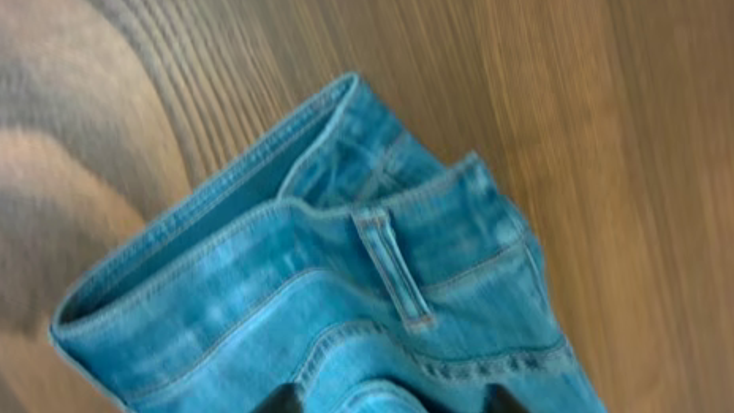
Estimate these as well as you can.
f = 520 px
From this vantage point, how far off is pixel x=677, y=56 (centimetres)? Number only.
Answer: 36.1
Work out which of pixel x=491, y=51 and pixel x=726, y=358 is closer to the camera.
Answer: pixel x=491, y=51
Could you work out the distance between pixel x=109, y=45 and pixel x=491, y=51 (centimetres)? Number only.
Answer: 19.3
